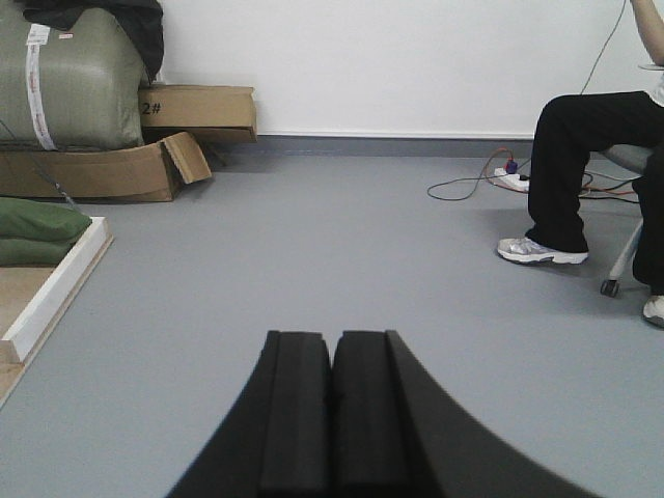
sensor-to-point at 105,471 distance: 1.10 meters
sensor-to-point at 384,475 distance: 0.09 meters
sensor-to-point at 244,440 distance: 0.09 meters
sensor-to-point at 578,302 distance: 1.67 meters
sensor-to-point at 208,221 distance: 2.08 meters
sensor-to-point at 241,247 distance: 1.91 meters
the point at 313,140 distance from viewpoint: 2.69 meters
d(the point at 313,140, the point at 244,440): 2.65 meters
